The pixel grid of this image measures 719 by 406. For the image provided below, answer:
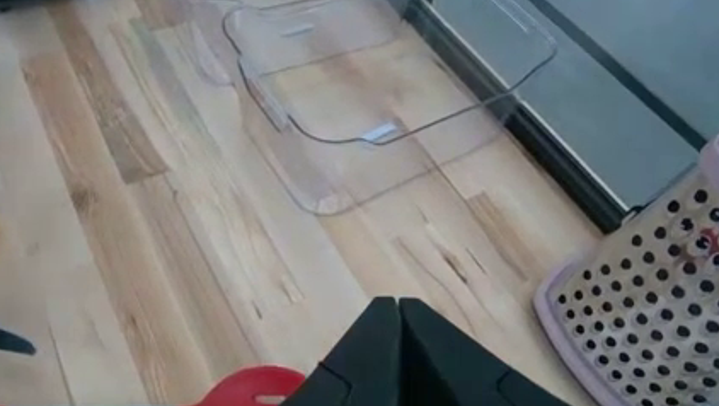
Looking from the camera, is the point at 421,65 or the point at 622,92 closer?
the point at 421,65

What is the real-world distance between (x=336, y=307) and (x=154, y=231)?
162mm

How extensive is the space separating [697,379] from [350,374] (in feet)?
1.14

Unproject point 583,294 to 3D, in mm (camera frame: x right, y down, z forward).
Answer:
(157, 64, 389)

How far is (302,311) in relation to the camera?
42.3 centimetres

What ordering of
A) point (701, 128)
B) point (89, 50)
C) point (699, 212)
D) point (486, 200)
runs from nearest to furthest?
point (699, 212) → point (486, 200) → point (89, 50) → point (701, 128)

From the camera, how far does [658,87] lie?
6.880 feet

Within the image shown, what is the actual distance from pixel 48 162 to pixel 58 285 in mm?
123

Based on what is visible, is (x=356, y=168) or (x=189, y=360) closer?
(x=189, y=360)

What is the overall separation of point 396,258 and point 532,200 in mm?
150

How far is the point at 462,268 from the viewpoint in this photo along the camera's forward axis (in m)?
0.47

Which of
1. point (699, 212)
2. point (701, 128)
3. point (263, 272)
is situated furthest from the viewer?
point (701, 128)

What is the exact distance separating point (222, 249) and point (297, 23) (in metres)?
0.30

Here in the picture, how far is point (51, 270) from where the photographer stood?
415 millimetres

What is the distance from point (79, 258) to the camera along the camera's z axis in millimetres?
424

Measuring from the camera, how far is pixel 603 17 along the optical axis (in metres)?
2.32

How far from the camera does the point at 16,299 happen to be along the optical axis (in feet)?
1.30

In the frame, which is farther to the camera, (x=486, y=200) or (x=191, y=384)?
(x=486, y=200)

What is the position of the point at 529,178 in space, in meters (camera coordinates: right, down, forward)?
(0.162, -0.023, 0.534)

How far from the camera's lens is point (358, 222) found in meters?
0.48

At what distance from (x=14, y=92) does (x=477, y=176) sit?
0.44 meters

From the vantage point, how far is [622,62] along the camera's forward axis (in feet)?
7.10

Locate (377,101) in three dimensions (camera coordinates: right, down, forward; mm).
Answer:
(18, -103, 569)
